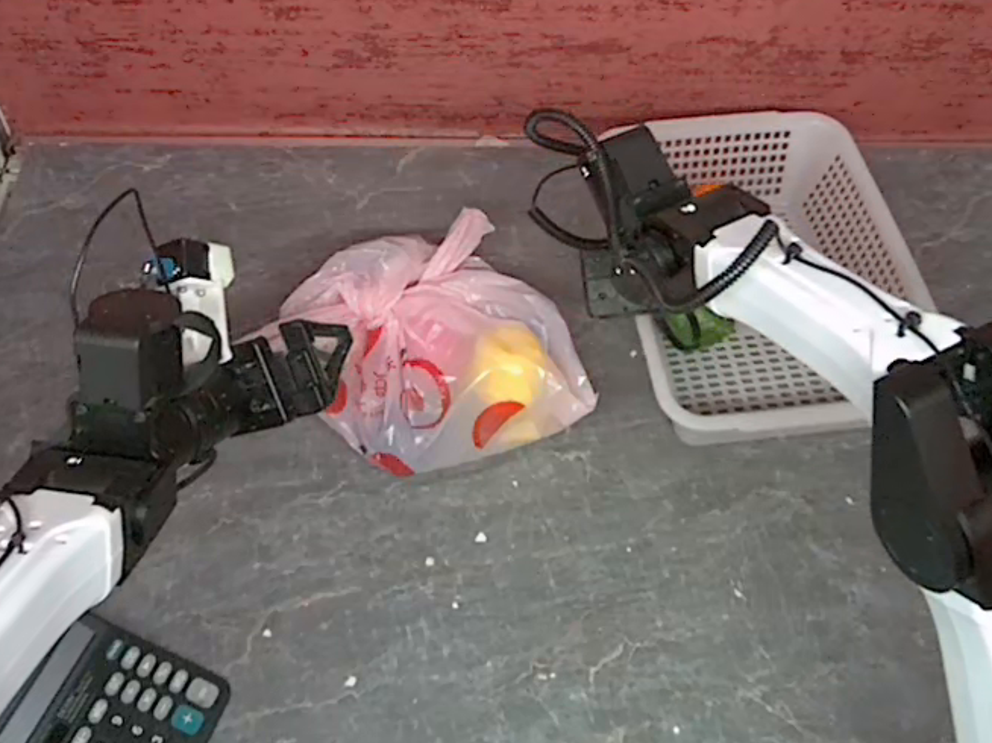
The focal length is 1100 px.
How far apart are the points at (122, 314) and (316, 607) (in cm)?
34.7
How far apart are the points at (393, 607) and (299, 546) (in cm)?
9.8
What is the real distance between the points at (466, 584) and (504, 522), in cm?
6.5
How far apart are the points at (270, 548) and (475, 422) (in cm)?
20.4
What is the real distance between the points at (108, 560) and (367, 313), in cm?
40.4
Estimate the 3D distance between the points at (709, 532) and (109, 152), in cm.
76.4
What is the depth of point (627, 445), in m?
1.00
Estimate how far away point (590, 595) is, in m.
0.91
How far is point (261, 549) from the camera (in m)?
0.94
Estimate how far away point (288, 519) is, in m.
0.95
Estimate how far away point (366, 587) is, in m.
0.91
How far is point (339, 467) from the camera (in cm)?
98.3
